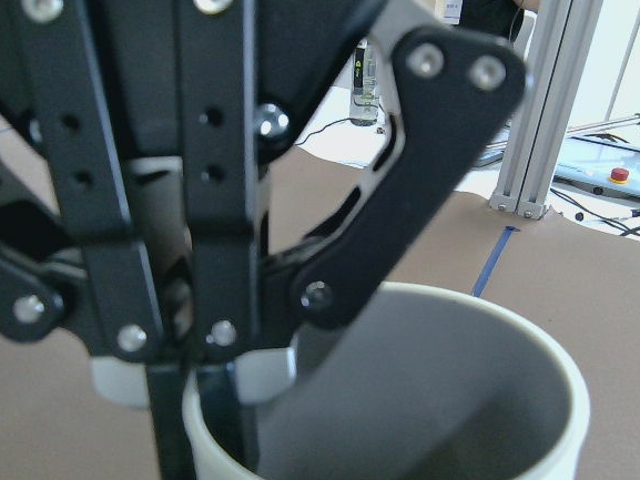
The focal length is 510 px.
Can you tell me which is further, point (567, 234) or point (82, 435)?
point (567, 234)

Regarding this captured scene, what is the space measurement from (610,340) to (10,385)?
51.9 cm

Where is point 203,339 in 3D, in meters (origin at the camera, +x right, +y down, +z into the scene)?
(-0.023, 0.019, 0.101)

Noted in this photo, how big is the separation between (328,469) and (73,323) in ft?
0.320

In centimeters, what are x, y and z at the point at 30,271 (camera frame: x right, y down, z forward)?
(-5.6, 0.6, 10.0)

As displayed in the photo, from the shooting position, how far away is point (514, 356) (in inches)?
5.21

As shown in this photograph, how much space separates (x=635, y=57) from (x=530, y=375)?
2505 millimetres

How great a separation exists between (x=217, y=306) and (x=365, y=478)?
10.4 centimetres

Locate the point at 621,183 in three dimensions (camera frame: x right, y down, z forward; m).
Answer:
(0.553, -0.104, 0.924)

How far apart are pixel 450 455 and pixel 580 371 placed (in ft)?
1.118

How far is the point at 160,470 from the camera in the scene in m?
0.113

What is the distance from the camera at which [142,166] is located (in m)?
0.096

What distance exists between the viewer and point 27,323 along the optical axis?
102 millimetres

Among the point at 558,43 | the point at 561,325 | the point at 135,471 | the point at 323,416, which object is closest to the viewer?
the point at 323,416

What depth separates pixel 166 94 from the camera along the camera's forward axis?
0.089 m

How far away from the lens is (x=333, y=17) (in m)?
0.083

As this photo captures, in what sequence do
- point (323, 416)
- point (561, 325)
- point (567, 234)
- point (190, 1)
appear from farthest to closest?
point (567, 234), point (561, 325), point (323, 416), point (190, 1)

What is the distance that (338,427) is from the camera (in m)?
0.160

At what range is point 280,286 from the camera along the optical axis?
99 millimetres

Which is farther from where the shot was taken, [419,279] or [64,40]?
[419,279]

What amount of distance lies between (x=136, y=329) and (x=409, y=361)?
83mm

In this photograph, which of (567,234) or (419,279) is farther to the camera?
(567,234)

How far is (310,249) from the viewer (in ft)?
0.326
